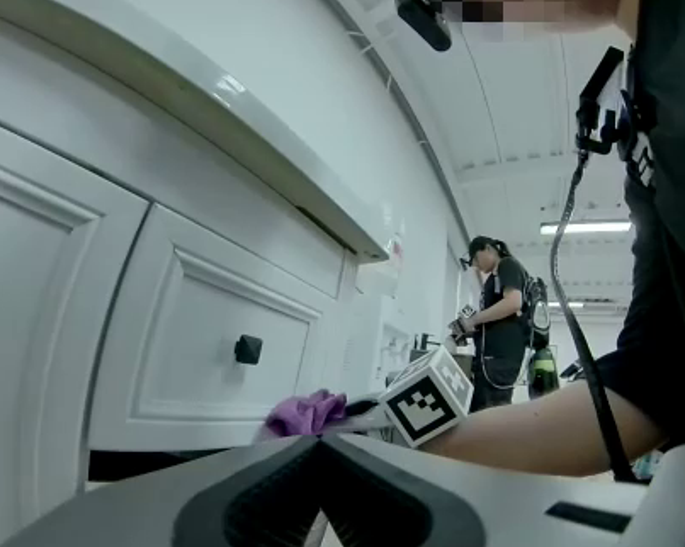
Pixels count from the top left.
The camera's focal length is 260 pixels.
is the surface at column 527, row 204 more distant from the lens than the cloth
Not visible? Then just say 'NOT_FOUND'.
Yes.

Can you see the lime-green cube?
No.

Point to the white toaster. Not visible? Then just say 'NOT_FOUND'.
NOT_FOUND

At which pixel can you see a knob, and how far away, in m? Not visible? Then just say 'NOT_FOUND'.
column 249, row 349, 0.250 metres

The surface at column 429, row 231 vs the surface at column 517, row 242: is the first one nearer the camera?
Yes.

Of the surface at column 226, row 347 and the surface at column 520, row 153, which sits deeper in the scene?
surface at column 520, row 153

